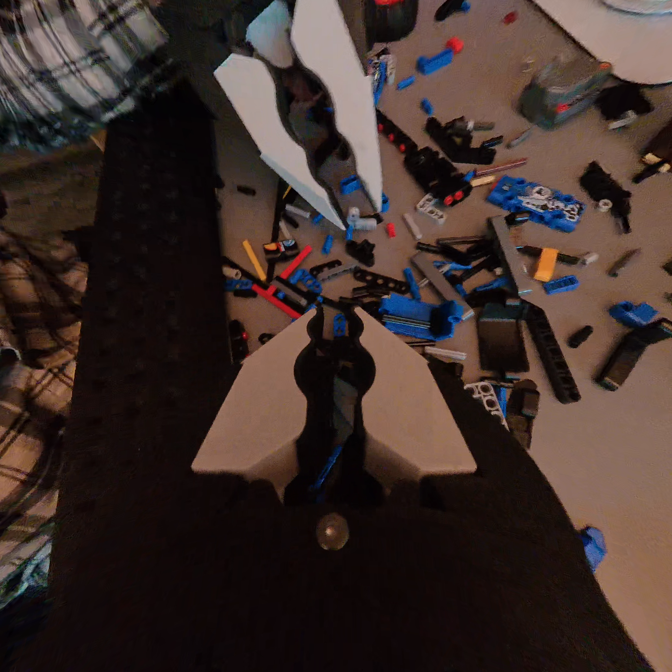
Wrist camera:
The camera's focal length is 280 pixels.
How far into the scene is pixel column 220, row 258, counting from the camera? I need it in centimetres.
20.3
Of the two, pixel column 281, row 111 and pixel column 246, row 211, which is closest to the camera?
pixel column 281, row 111
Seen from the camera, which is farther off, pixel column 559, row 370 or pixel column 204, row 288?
pixel column 204, row 288
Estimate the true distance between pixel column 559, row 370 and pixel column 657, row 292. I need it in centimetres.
8.5
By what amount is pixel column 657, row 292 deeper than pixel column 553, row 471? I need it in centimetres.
2.4
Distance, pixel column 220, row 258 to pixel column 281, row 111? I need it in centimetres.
9.9
